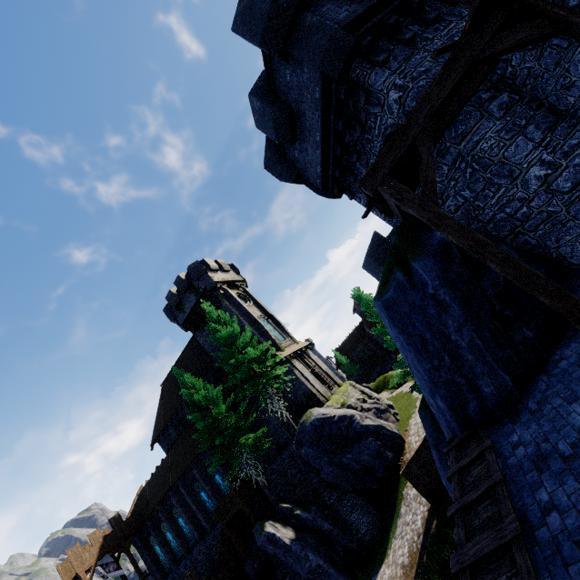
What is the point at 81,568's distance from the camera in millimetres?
27034

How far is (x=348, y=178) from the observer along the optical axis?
1097 centimetres

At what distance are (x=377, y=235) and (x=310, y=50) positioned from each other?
7.37 m

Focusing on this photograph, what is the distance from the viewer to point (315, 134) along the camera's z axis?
32.0 feet

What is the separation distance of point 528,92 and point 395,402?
29.8 metres

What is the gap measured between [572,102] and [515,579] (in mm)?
8047

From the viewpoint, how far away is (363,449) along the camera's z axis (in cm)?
2024

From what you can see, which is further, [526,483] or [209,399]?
[209,399]

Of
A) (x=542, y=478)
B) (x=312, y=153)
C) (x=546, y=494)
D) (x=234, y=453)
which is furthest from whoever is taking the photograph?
(x=234, y=453)

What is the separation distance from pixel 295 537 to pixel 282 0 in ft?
89.4

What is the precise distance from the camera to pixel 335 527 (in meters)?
20.3

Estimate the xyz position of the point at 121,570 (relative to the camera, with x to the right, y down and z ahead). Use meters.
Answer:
(-16.68, 27.77, 28.77)

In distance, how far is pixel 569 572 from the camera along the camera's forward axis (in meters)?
2.86

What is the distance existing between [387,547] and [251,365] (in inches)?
539

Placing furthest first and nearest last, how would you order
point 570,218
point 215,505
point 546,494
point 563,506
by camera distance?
point 215,505 → point 570,218 → point 546,494 → point 563,506

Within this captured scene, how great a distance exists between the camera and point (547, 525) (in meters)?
3.40

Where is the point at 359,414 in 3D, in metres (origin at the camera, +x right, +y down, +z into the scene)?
(5.19, 9.27, 21.68)

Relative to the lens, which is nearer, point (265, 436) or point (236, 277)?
point (265, 436)

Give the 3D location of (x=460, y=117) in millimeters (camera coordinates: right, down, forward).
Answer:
(3810, -3845, 6502)

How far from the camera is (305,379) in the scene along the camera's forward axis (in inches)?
1082

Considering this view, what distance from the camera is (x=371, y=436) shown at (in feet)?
68.3

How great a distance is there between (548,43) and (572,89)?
3.69 feet

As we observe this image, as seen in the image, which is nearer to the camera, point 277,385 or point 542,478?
point 542,478
